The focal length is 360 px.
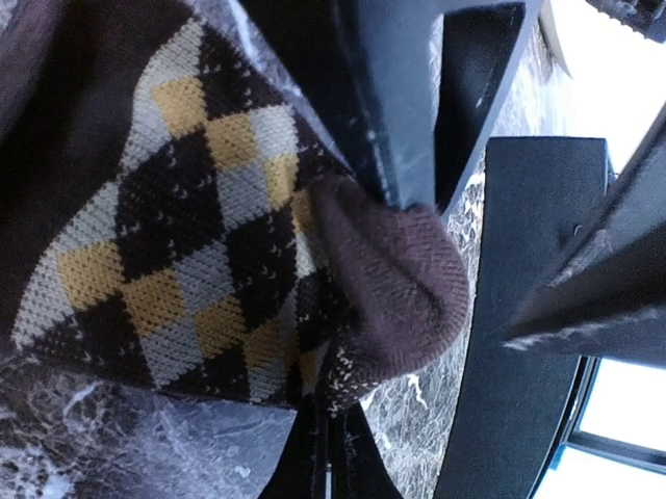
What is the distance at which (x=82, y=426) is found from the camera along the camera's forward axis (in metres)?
0.070

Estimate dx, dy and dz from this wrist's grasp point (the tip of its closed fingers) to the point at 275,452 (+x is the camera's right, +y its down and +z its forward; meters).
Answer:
(-0.018, 0.025, 0.023)

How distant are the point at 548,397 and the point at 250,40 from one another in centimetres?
23.7

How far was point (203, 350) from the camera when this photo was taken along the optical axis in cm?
9.4

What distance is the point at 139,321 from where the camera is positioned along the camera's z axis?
0.081 meters

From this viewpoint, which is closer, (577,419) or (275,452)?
(275,452)

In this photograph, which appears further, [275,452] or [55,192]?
[275,452]

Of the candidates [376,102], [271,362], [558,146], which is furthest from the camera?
[558,146]

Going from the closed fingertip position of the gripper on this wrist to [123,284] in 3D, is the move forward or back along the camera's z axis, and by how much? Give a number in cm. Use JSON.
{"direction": "back", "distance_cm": 1.7}

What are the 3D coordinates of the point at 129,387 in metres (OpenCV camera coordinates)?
(-0.051, 0.037, 0.079)

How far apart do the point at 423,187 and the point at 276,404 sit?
8.8 cm

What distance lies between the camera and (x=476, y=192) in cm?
19.6

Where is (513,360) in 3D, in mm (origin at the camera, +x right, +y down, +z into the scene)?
(120, 71, 194)

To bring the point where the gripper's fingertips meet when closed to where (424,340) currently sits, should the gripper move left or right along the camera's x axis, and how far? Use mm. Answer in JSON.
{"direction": "right", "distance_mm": 24}

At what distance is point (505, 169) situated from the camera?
0.626 ft

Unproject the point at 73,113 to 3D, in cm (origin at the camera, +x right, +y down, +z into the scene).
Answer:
(-5.6, -3.0, 6.3)

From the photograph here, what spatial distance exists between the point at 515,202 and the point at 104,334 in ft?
0.682

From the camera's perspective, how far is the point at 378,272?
80 mm

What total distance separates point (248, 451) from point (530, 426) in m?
0.183

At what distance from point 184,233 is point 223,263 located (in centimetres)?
1.4

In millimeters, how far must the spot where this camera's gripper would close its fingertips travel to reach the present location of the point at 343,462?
24

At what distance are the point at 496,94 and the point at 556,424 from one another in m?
0.209

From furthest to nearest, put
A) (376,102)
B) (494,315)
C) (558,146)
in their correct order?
(494,315), (558,146), (376,102)

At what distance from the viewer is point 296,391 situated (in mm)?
120

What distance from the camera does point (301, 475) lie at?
0.065m

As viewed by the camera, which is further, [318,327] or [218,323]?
[318,327]

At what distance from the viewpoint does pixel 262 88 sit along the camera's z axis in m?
0.095
